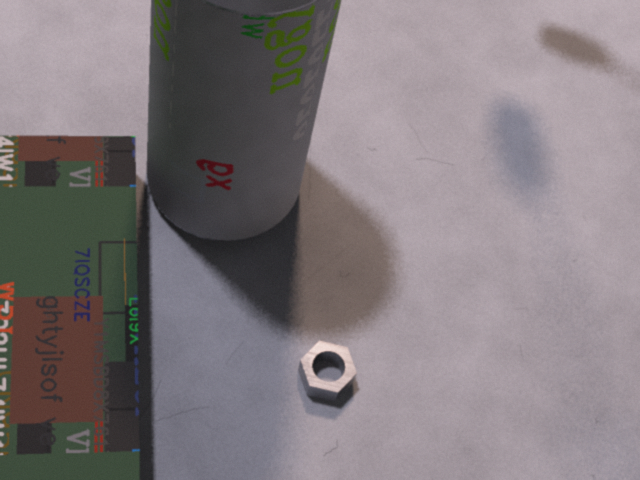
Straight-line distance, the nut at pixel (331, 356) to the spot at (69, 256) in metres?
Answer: 0.090 m
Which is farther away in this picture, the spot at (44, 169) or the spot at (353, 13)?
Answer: the spot at (353, 13)
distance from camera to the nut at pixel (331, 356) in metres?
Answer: 0.453 m
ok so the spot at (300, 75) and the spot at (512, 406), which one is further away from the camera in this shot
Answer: the spot at (512, 406)
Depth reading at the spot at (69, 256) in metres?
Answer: 0.436 m
